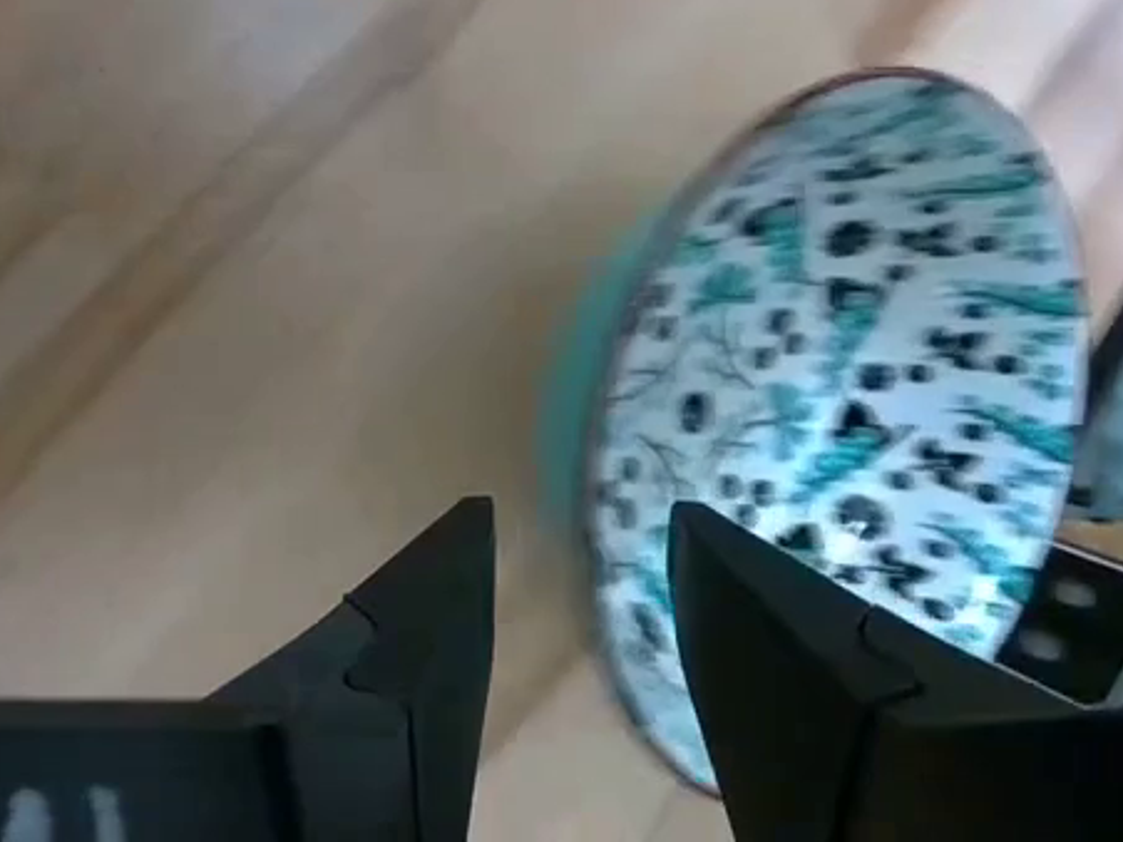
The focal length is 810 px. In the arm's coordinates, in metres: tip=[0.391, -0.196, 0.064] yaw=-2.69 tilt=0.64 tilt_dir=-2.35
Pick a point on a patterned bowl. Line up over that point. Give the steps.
Patterned bowl: pixel (841, 393)
Spot straight below the gripper: (591, 541)
Offset right in the image ≈ 0.104 m
Offset up in the image ≈ 0.008 m
Image right, in the arm's axes = (cos(yaw), sin(yaw)) = (cos(-2.69), sin(-2.69)) = (-0.900, -0.436)
Image up, in the arm's axes = (-sin(yaw), cos(yaw)) = (0.436, -0.900)
Move = offset right * image right + offset up * image up = 0.104 * (-0.900, -0.436) + 0.008 * (0.436, -0.900) = (-0.090, -0.053) m
New position = tip + move = (0.391, -0.196) + (-0.090, -0.053) = (0.301, -0.249) m
Length of the move = sqrt((-0.090)^2 + (-0.053)^2) = 0.104 m
Lined up before the move (within 0.02 m)? 0.104 >= 0.02, so no
